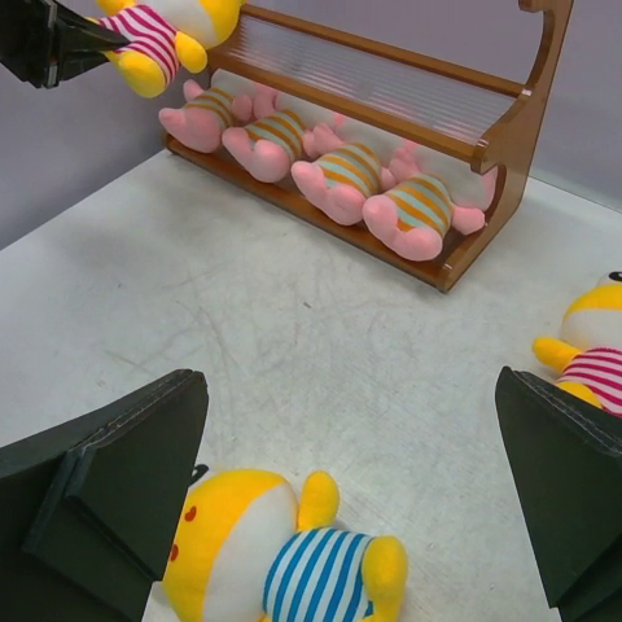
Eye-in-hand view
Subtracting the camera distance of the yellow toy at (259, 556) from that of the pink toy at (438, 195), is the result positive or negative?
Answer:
Positive
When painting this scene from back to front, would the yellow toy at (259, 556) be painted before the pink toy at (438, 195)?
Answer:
No
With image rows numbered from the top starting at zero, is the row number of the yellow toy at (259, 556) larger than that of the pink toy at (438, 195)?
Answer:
Yes
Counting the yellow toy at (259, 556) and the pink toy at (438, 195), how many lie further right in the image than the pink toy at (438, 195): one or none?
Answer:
None
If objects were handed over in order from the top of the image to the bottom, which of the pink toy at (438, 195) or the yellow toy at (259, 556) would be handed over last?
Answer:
The yellow toy
